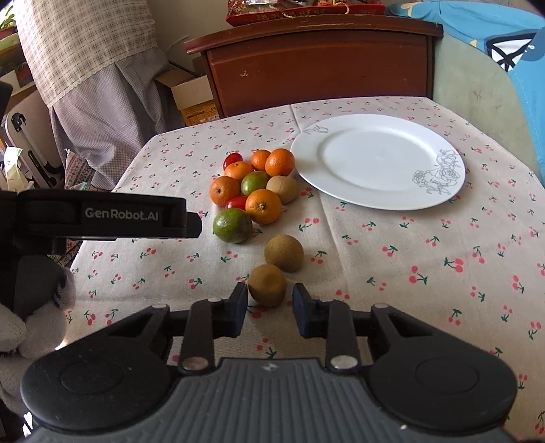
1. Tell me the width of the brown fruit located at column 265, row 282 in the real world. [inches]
about 1.0 inches
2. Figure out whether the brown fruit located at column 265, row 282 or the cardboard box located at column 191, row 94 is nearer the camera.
the brown fruit
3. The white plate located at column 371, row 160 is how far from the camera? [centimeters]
about 25.8 centimeters
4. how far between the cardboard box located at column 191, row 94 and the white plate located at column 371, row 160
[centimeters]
about 49.6 centimeters
